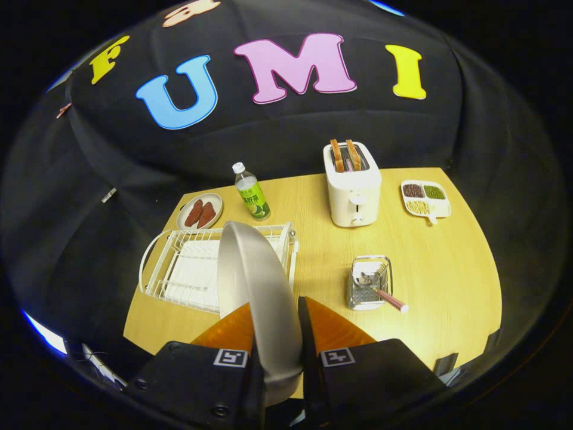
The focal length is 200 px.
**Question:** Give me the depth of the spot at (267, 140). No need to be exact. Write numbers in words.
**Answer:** Sixty-six centimetres

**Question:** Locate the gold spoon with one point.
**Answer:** Gold spoon not found

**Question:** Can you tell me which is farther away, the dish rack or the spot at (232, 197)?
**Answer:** The spot at (232, 197)

